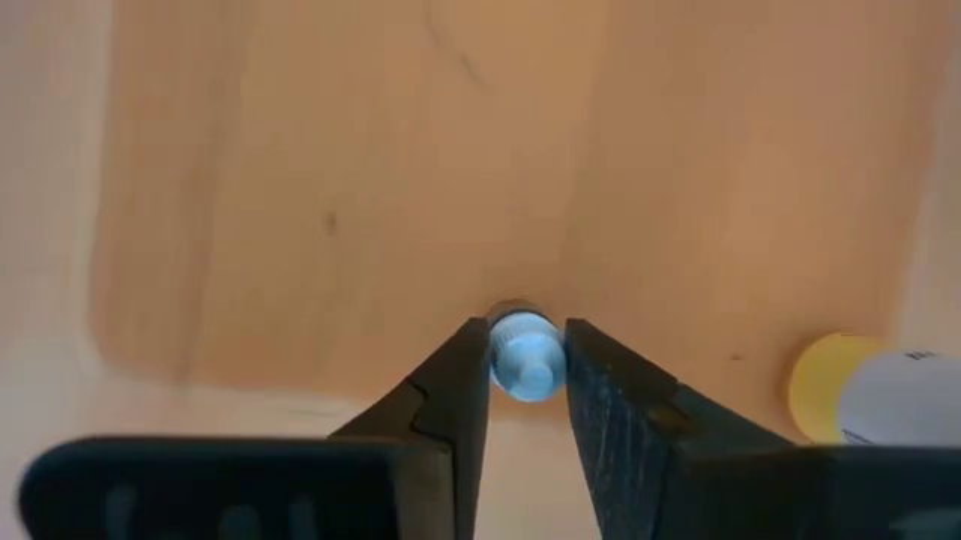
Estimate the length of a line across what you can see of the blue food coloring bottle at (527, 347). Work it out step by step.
Physical size ≈ 1.9 cm
Endpoints: (527, 311), (527, 401)
Apparent size = 401 − 311 = 90 px
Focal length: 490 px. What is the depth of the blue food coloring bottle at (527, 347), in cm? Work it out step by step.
Depth = focal length × physical size ÷ apparent size = 490 × 1.9 ÷ 90 = 10.3 cm
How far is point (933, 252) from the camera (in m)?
0.15
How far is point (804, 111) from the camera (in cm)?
14.1
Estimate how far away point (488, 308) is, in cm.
13.7
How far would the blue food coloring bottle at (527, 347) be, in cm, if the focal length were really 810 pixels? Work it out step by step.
Depth = focal length × physical size ÷ apparent size = 810 × 1.9 ÷ 90 = 17.1 cm
